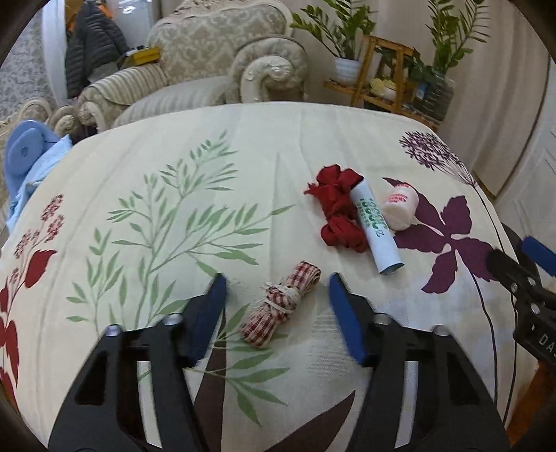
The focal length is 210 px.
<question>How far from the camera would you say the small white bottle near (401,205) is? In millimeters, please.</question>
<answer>137 mm</answer>
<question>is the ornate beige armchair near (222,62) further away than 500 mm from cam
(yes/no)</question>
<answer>yes</answer>
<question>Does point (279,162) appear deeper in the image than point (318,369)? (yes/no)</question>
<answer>yes</answer>
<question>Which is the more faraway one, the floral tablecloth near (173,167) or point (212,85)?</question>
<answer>point (212,85)</answer>
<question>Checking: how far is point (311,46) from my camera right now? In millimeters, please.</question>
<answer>1049 mm</answer>
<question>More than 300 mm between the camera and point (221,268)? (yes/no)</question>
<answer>no</answer>
